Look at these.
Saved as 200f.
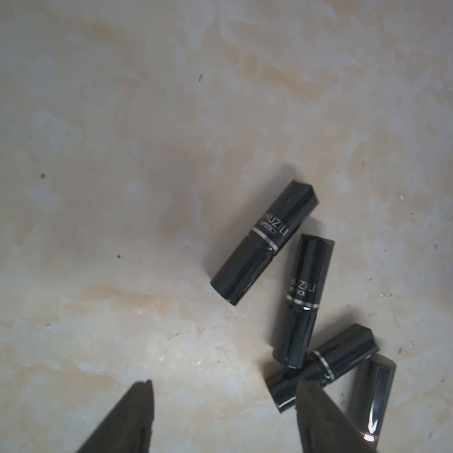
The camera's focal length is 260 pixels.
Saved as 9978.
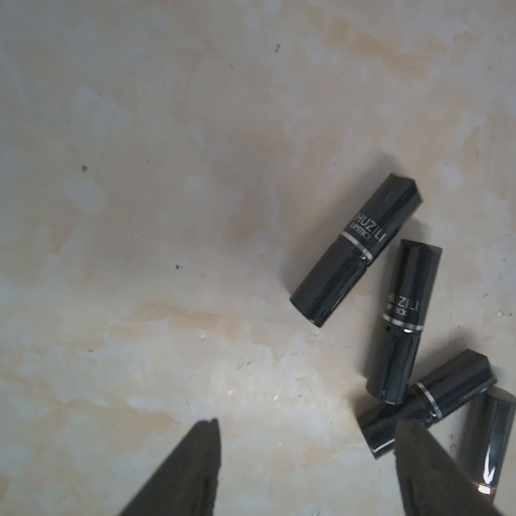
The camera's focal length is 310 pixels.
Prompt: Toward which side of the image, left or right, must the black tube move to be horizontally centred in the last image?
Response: left

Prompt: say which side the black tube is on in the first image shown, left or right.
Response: right

